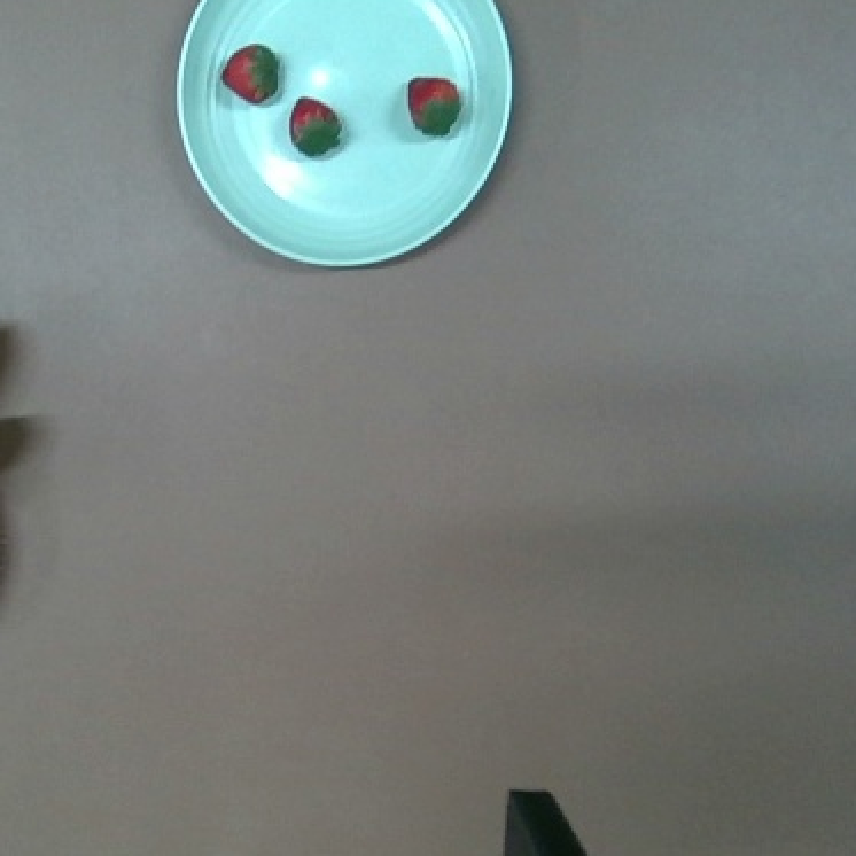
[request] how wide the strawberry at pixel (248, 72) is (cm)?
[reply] 3.2 cm
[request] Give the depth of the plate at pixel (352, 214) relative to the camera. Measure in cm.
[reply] 55.7 cm
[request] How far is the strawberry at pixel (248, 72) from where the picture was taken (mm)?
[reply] 519 mm
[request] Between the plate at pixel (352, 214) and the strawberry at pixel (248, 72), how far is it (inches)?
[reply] 4.0 in
